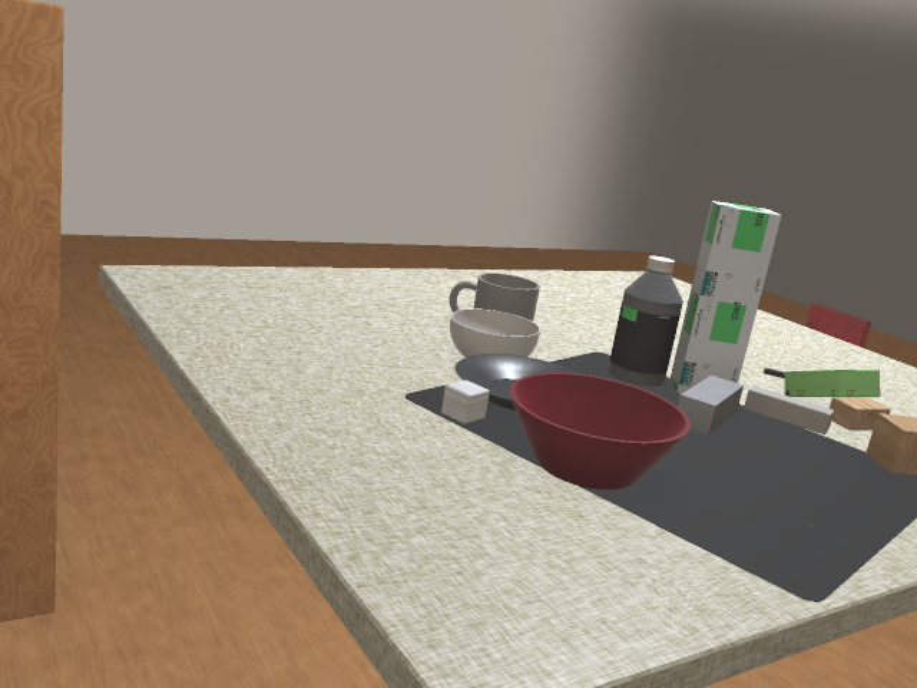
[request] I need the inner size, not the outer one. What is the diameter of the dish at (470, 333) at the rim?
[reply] Approx. 11 cm
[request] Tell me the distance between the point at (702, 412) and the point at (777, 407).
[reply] Approx. 13 cm
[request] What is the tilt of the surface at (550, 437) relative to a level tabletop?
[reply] Approx. 61°
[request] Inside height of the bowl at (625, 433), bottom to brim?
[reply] Approx. 6 cm
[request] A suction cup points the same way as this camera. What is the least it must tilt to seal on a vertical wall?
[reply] Approx. 17°
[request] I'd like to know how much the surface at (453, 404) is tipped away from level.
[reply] Approx. 90°
